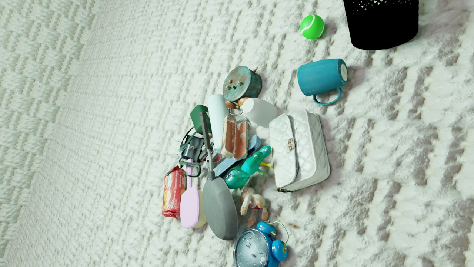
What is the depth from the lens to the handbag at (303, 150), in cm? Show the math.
Opposite edges: (291, 111), (306, 187)
Physical size across the line of sight ≈ 19.2 cm
Apparent size = √((306 - 291)² + (187 - 111)²) = 77 px
Focal length ≈ 340 px
Depth = focal length · physical size / apparent size = 340 · 19.2 / 77 = 84.8 cm
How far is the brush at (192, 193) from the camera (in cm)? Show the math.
Opposite edges: (186, 166), (196, 228)
Physical size across the line of sight ≈ 20.4 cm
Apparent size = √((196 - 186)² + (228 - 166)²) = 63 px
Depth = focal length · physical size / apparent size = 340 · 20.4 / 63 = 110.1 cm
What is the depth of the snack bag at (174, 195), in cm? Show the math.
Opposite edges: (176, 165), (171, 217)
Physical size across the line of sight ≈ 17.4 cm
Apparent size = √((176 - 171)² + (217 - 165)²) = 52 px
Depth = focal length · physical size / apparent size = 340 · 17.4 / 52 = 113.8 cm
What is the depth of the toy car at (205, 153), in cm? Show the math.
Opposite edges: (212, 142), (199, 161)
Physical size across the line of sight ≈ 7.4 cm
Apparent size = √((212 - 199)² + (161 - 142)²) = 23 px
Depth = focal length · physical size / apparent size = 340 · 7.4 / 23 = 109.4 cm
